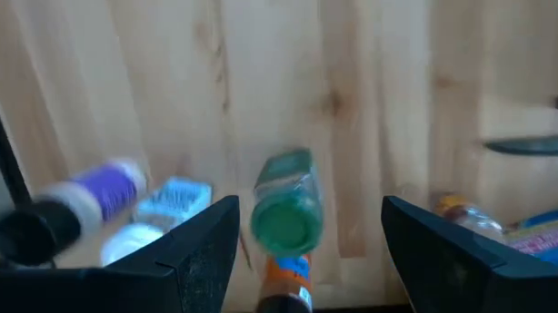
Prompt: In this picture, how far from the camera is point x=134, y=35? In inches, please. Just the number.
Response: 10.1

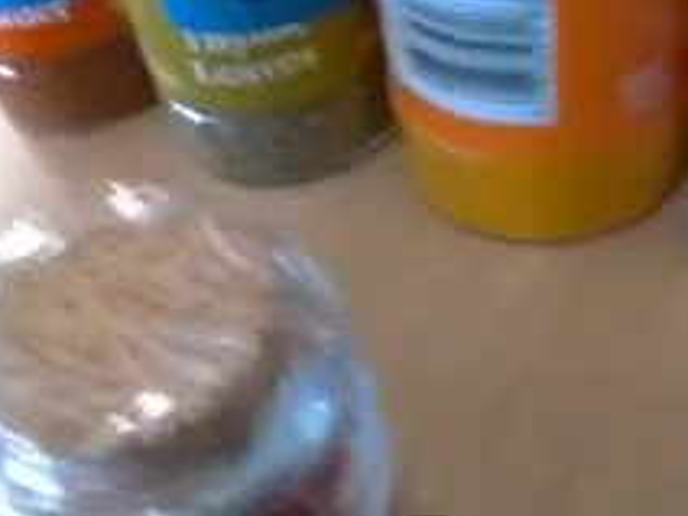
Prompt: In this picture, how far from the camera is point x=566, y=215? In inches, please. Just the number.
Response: 6.2

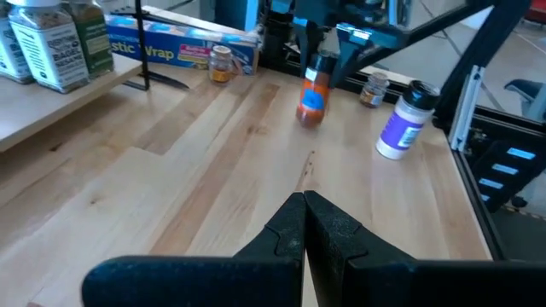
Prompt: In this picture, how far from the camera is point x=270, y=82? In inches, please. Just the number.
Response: 21.2

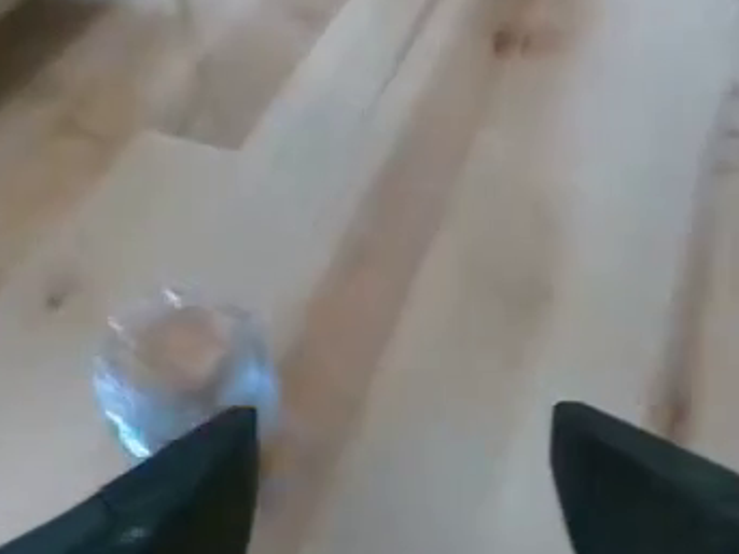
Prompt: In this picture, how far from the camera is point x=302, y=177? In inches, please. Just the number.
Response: 10.4

